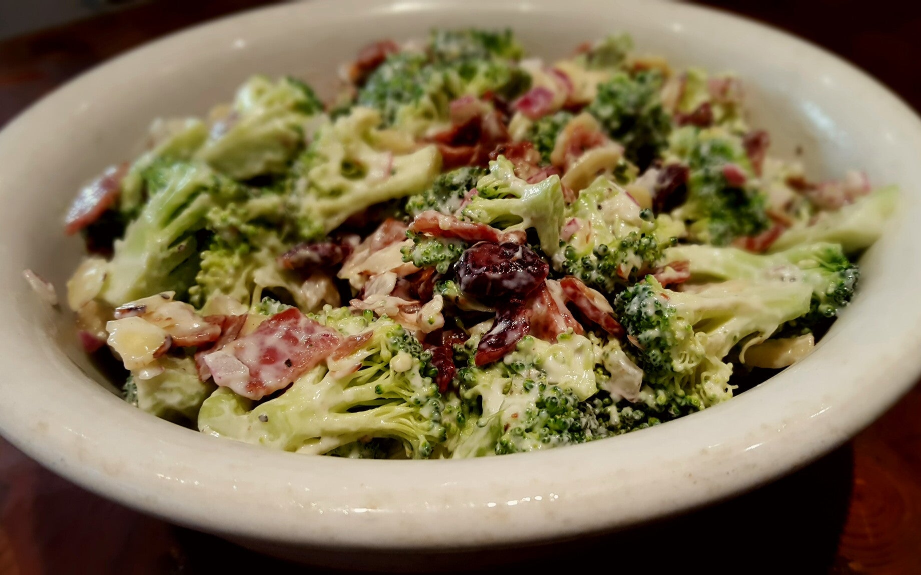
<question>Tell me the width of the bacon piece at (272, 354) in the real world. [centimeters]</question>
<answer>~1.3 cm</answer>
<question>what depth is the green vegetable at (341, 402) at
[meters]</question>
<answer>~0.156 m</answer>
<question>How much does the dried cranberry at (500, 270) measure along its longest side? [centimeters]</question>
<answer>~1.8 cm</answer>
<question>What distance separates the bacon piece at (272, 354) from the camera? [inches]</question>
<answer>~6.4 in</answer>
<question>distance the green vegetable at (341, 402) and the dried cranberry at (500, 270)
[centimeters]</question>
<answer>~3.8 cm</answer>
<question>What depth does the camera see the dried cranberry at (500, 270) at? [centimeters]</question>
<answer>~15.8 cm</answer>
